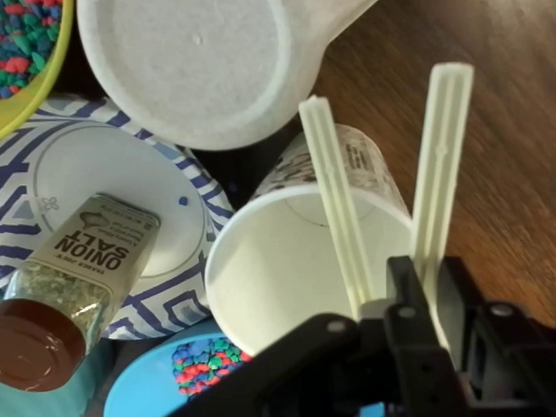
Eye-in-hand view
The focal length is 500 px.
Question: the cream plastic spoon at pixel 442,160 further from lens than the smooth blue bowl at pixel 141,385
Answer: no

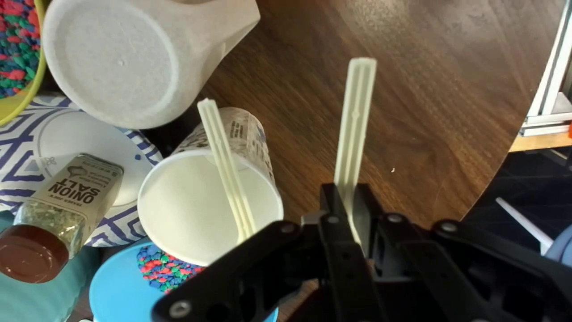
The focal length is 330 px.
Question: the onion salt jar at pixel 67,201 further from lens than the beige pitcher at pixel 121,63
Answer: yes

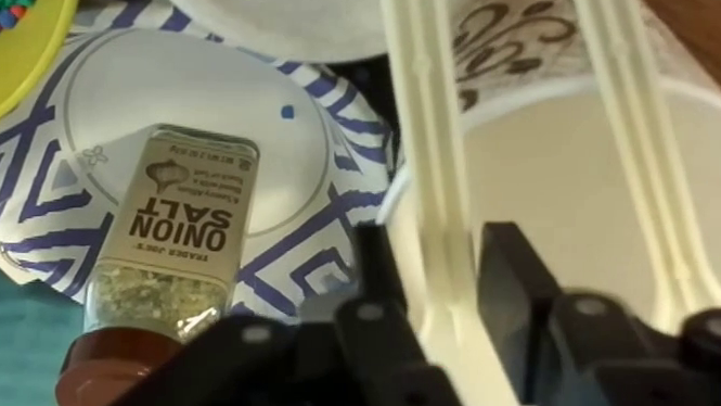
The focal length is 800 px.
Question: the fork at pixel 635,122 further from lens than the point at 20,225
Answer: no

